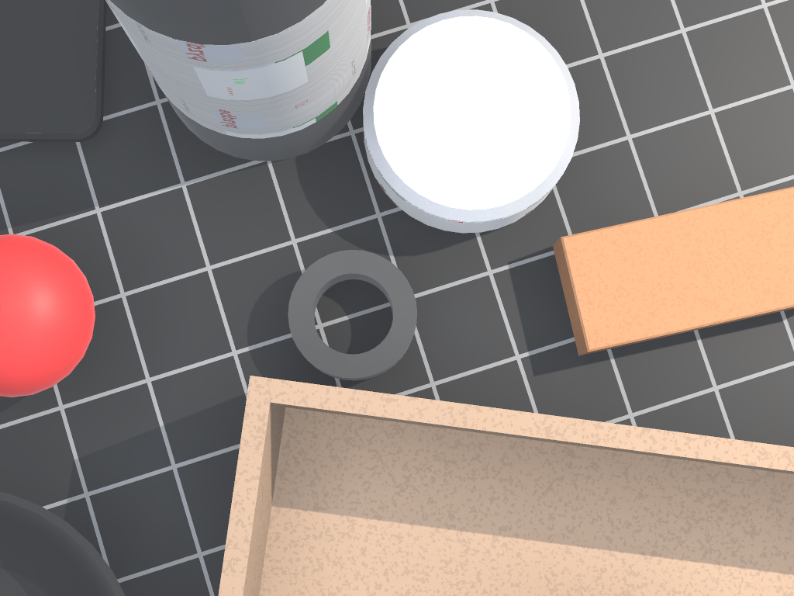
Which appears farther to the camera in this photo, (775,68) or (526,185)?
(775,68)

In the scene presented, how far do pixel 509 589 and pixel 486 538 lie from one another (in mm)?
22

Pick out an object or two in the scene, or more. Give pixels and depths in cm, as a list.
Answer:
- can (470, 120): 48.8 cm

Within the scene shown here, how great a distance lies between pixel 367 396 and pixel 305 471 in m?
0.081

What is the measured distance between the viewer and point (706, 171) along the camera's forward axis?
0.523 meters

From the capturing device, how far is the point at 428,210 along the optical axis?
48.7cm

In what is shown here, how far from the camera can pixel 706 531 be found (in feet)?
1.651

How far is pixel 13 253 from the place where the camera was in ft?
1.522

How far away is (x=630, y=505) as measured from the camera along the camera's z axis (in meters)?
0.504

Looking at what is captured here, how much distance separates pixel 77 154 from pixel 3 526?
0.152m

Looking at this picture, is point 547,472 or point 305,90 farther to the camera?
point 547,472

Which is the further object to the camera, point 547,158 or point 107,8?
point 107,8

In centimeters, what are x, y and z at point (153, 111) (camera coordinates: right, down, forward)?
(-10.1, -7.7, 52.2)

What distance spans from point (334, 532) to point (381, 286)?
100 mm

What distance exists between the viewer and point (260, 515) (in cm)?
45.4

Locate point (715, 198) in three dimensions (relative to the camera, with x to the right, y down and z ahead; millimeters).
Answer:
(132, -41, 521)

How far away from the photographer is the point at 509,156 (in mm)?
486

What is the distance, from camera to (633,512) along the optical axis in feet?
1.653
